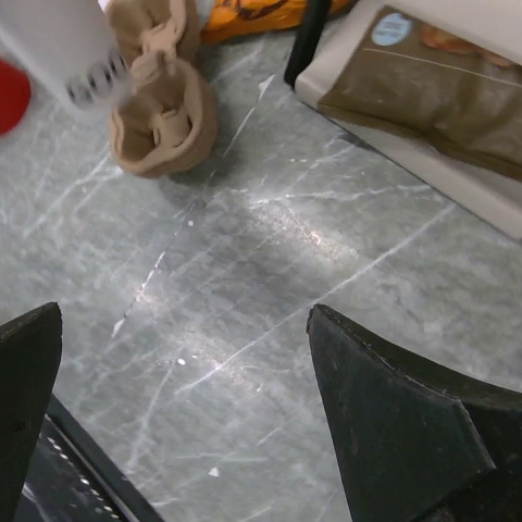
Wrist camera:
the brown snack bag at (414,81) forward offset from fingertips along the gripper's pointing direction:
0.223 meters
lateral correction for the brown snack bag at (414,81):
right
